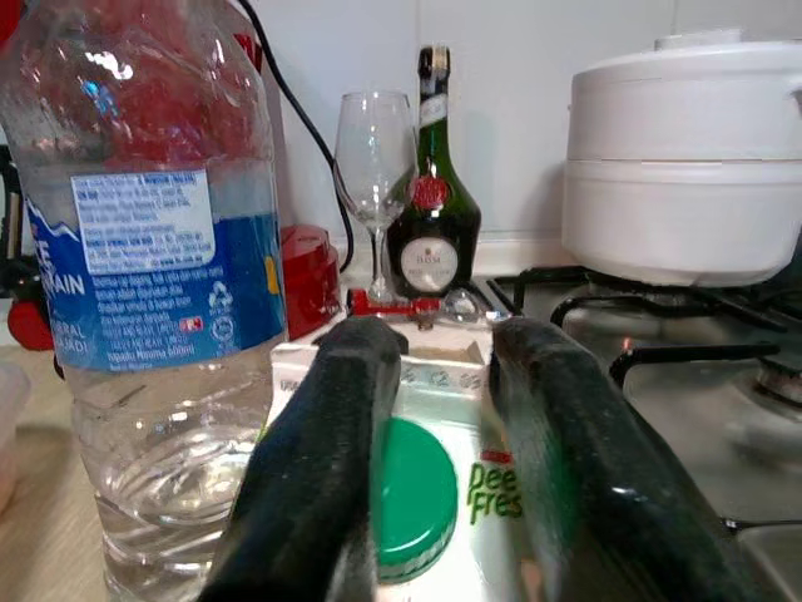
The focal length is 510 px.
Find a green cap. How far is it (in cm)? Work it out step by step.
Location: (414, 507)
Edges: (417, 575), (422, 426)
Size in the image = √((422 − 417)² + (575 − 426)²) = 149 px
Actual size ≈ 2.8 cm
Distance from the camera = focal length × actual size ÷ size in the image = 510 × 2.8 ÷ 149 = 9.6 cm
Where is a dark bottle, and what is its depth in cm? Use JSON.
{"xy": [432, 206], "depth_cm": 47.3}
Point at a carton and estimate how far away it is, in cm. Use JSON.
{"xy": [489, 488], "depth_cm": 9.9}
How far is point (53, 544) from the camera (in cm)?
19.6
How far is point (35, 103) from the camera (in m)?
0.109
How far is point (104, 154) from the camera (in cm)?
10.7
